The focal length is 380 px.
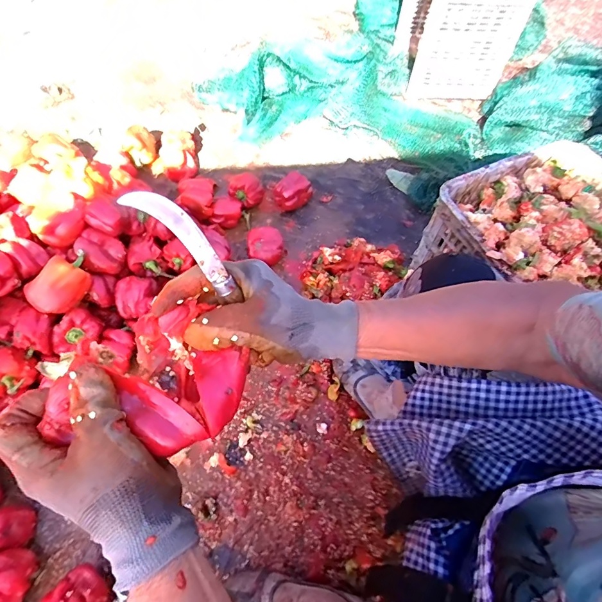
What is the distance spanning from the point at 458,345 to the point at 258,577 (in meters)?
0.47

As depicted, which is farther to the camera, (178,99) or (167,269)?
(178,99)

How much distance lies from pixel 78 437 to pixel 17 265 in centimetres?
57.3

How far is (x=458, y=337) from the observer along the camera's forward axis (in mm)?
305

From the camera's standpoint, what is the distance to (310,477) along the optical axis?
661mm

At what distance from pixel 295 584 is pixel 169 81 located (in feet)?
3.95

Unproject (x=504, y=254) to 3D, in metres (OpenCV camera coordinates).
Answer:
(0.276, -0.063, 0.522)

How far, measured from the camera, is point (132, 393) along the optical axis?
27.7 cm

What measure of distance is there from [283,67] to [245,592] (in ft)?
3.63

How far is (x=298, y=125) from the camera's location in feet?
3.38

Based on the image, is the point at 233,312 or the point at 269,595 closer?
the point at 233,312

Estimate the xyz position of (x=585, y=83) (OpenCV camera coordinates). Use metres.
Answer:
(0.479, -0.367, 0.648)

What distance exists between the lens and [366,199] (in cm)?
93.3

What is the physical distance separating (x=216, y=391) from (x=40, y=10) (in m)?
1.36

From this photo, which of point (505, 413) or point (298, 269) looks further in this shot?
point (298, 269)

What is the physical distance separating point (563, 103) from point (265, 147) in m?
0.66

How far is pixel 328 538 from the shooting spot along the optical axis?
0.60 m

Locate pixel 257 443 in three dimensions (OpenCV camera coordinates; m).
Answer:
(-0.079, 0.258, 0.698)

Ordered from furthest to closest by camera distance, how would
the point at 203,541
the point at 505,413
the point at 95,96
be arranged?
1. the point at 95,96
2. the point at 203,541
3. the point at 505,413

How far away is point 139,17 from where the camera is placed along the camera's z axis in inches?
44.29

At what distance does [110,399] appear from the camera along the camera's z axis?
261 mm

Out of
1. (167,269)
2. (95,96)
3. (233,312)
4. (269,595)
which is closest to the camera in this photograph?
(233,312)

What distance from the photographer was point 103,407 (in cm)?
25.3
